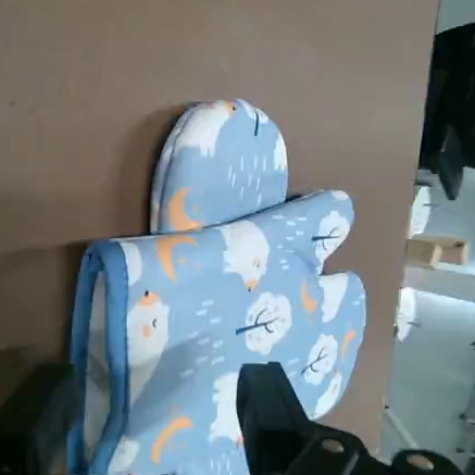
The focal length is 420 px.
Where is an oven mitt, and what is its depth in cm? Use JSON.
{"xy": [222, 173], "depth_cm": 22.5}
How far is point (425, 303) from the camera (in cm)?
297.1
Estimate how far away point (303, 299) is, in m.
0.27
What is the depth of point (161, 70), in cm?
21.6
